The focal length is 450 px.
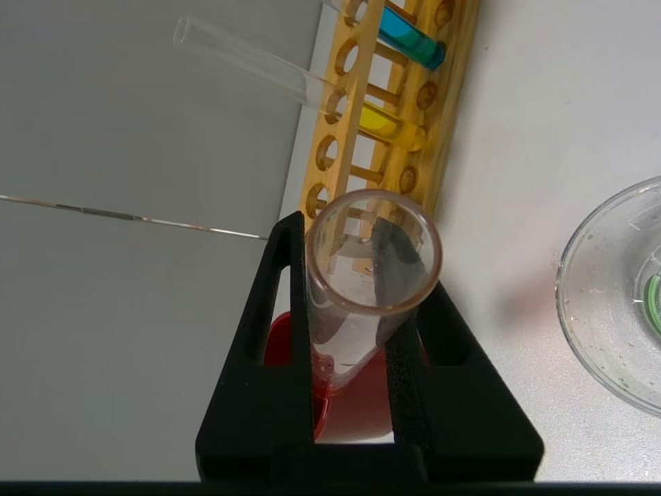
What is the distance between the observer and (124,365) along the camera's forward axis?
1.409 ft

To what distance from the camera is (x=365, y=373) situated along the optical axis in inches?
10.17

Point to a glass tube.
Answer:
(370, 265)

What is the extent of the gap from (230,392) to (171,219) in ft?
1.257

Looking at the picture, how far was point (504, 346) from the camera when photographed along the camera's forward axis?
262 mm

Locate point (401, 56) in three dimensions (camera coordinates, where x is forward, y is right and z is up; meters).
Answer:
(0.328, 0.052, 0.140)

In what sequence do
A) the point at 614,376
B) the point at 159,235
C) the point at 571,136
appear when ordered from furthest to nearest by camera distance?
1. the point at 159,235
2. the point at 571,136
3. the point at 614,376

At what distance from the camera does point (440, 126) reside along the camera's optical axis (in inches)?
11.93

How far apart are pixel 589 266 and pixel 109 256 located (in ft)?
1.236

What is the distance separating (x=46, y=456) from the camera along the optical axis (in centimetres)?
40.4

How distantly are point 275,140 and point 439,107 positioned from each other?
0.218 metres

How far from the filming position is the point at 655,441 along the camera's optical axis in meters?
0.200

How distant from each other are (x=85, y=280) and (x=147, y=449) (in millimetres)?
200

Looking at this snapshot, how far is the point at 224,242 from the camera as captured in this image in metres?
0.464

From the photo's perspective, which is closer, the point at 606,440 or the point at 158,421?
the point at 606,440

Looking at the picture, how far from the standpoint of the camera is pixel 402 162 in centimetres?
32.5

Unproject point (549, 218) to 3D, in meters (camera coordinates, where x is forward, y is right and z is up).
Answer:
(0.249, 0.119, 0.016)

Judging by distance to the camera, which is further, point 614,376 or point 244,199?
point 244,199
